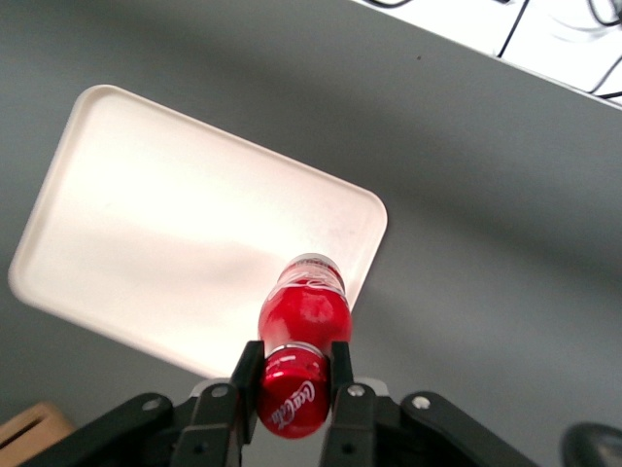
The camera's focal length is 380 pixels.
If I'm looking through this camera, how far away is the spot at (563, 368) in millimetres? Roughly 446 mm from the viewpoint.
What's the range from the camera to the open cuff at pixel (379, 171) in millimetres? I can't answer that: there isn't an open cuff in the photo.
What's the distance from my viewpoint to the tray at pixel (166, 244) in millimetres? Estimated at 434 mm.
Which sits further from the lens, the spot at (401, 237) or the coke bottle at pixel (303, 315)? The spot at (401, 237), by depth.
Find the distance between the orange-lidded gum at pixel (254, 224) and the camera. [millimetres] I'd need a view that shows the orange-lidded gum, and this one doesn't.
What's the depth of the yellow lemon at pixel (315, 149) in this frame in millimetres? I'd need a view that shows the yellow lemon, and this one doesn't.
